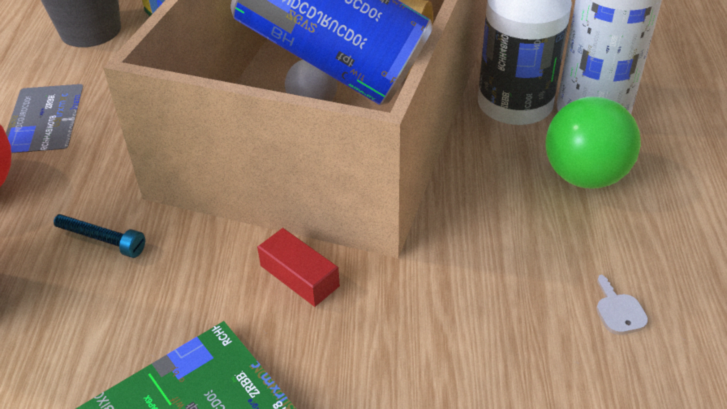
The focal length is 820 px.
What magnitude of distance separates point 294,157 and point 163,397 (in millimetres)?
168

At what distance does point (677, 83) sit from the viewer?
2.288 feet

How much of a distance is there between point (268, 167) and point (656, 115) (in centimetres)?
33.1

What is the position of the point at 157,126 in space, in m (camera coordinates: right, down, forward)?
(-0.139, -0.053, 0.550)

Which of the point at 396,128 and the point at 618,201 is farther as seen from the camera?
the point at 618,201

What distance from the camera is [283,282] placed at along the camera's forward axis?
550mm

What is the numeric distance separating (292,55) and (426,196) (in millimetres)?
212

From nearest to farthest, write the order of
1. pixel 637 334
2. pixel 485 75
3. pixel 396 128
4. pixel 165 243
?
pixel 396 128, pixel 637 334, pixel 165 243, pixel 485 75

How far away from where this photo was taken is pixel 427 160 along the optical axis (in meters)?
0.59

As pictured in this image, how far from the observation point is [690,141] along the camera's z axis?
0.65 metres

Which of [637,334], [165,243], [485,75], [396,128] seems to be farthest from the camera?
[485,75]

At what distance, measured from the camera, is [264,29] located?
1.749 feet

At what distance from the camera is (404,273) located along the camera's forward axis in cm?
55.6

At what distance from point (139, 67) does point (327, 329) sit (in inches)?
8.19

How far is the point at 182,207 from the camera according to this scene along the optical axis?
603 millimetres

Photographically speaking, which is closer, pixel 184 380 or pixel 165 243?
pixel 184 380

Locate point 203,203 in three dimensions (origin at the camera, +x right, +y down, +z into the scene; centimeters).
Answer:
(-11.6, -0.1, 59.2)

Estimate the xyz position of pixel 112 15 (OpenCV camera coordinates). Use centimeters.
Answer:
(-23.1, -17.4, 75.0)

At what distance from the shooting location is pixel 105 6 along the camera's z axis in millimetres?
735

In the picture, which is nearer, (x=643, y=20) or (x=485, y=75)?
(x=643, y=20)

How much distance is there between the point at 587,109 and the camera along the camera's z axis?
572 mm

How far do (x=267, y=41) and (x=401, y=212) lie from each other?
0.28 m

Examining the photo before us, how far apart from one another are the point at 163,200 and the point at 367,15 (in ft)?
0.69
